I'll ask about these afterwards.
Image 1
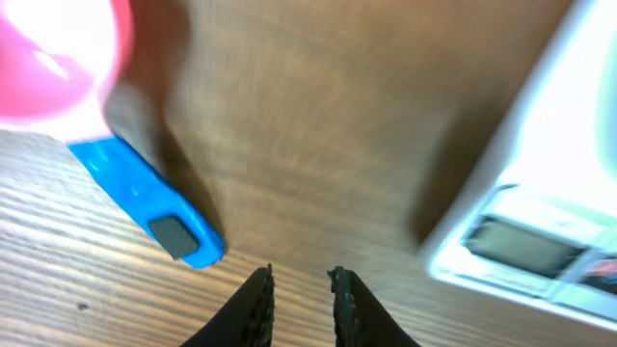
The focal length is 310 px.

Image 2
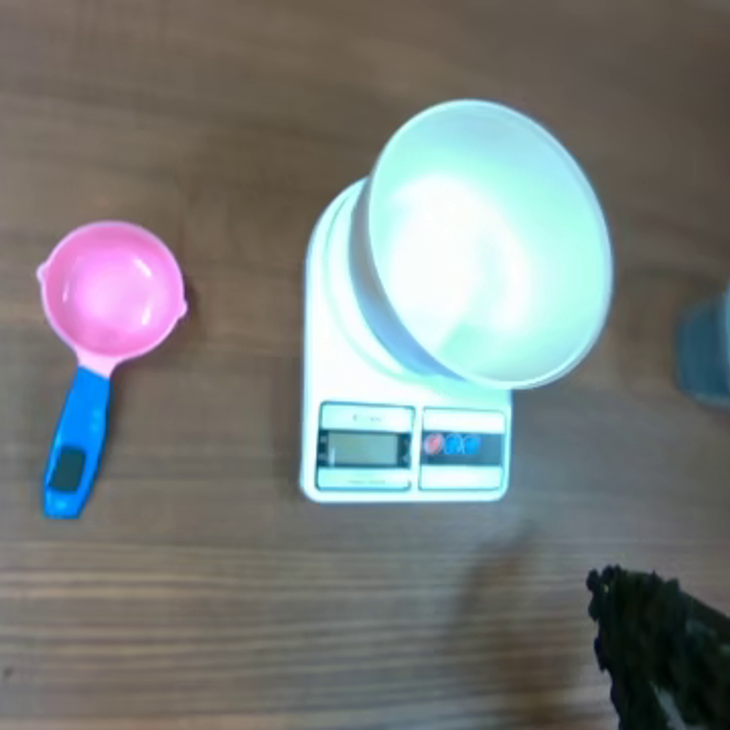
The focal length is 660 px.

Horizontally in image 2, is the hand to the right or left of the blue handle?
Right.
